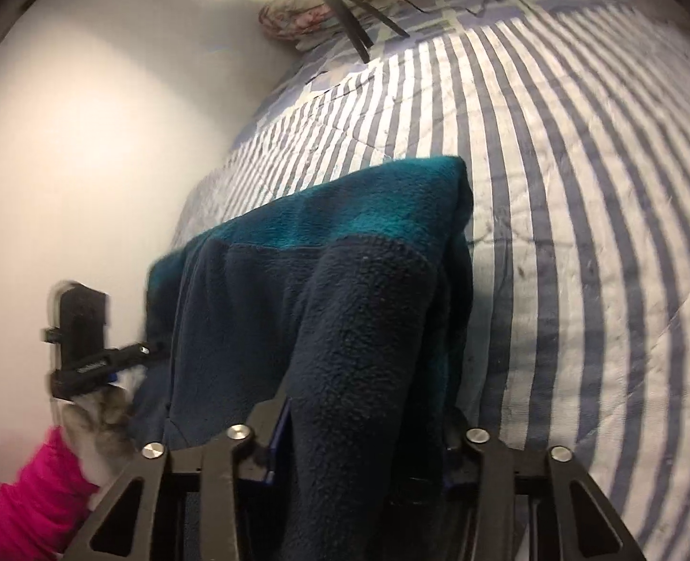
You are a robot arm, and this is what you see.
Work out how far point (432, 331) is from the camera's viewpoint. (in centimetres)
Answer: 8.5 centimeters.
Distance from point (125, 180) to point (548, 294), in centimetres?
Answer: 75.9 centimeters.
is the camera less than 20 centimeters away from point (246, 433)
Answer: Yes.
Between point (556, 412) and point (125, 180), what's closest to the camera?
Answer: Point (556, 412).
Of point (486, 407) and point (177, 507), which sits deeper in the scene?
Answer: Point (486, 407).
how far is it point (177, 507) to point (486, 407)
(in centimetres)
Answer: 11.6 centimeters.
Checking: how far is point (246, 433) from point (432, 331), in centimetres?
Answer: 6.2 centimeters.
